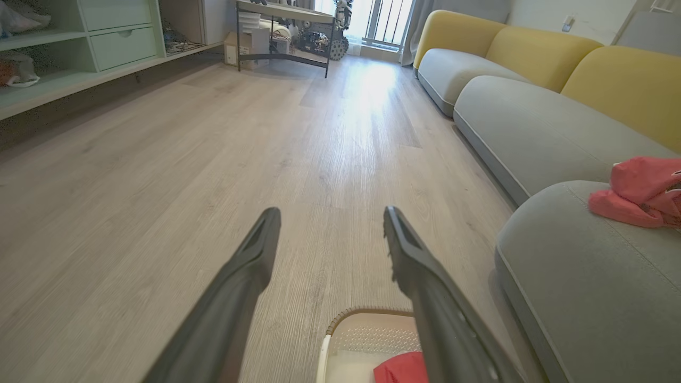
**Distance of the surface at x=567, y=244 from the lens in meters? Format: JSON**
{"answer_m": 0.48}

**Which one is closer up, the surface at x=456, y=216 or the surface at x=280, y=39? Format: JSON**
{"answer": "surface at x=456, y=216"}

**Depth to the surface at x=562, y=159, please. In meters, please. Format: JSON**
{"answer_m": 0.81}

